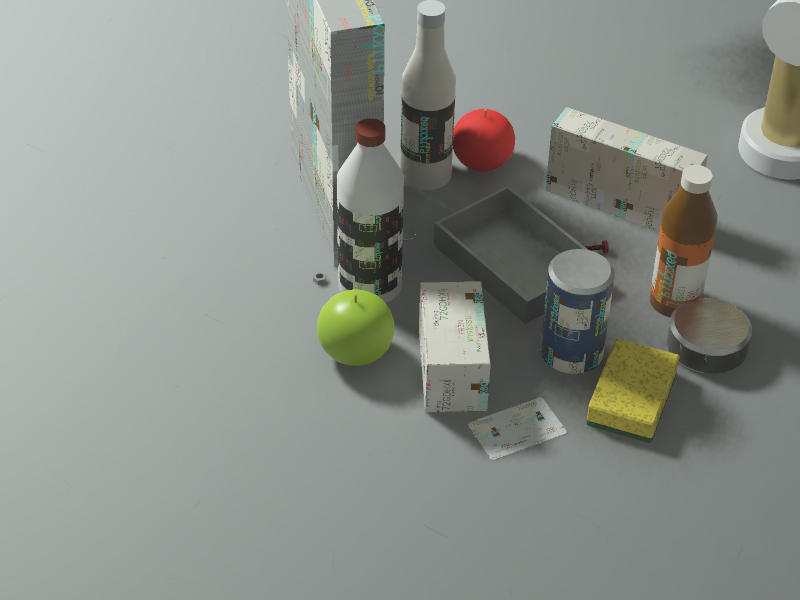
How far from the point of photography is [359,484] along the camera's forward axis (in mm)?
1668

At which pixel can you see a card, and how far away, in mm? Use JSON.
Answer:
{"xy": [517, 428], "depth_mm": 1722}

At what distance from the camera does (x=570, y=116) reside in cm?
193.2

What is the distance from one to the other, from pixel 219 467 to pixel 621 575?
402mm

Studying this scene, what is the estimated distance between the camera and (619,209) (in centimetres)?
194.8

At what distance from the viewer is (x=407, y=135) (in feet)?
6.374

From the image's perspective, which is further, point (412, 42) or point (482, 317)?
point (412, 42)

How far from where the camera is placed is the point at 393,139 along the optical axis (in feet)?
6.731

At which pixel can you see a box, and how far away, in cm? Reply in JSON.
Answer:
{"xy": [615, 167], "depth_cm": 191.2}

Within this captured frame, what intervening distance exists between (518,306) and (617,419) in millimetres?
187

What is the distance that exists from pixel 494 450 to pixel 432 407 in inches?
3.12

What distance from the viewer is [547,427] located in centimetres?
172.4

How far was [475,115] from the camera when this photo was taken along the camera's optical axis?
197.9cm

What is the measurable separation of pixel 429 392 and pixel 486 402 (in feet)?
0.198

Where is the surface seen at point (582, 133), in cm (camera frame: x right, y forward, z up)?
(20.3, 191.1, 18.5)

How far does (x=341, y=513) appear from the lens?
5.387 ft

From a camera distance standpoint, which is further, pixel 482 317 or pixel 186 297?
pixel 186 297

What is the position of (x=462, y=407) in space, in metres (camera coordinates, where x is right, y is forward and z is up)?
(0.063, 1.734, -0.108)
